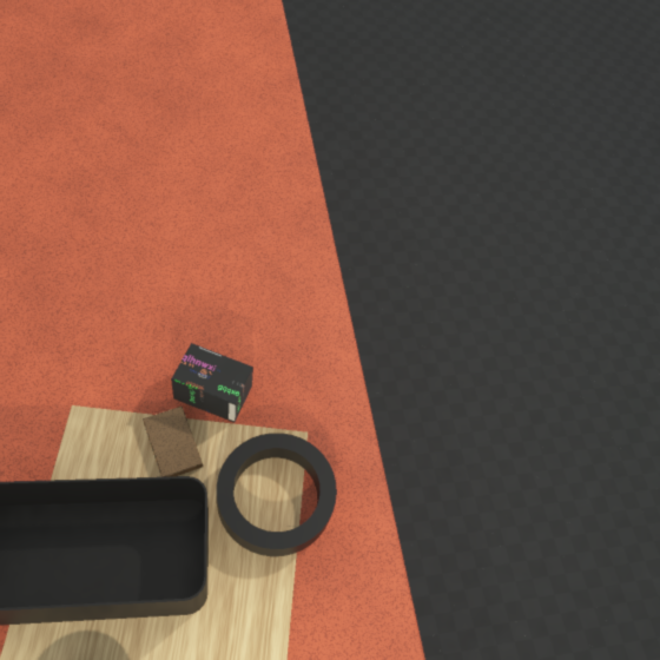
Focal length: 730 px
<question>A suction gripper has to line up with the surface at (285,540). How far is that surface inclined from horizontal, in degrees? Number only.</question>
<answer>0</answer>
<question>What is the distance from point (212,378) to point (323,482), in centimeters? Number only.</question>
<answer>13.7</answer>
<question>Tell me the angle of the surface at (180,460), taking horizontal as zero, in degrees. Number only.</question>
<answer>0</answer>
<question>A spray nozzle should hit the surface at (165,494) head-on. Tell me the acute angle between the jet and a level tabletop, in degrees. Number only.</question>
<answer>1</answer>
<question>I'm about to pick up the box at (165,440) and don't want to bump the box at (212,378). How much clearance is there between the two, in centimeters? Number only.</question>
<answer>0.7</answer>
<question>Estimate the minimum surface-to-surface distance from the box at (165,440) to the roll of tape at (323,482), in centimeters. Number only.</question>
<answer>1.9</answer>
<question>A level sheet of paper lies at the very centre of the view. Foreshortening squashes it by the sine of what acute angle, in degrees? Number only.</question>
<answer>58</answer>
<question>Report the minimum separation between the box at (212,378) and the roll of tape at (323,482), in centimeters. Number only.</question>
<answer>3.0</answer>
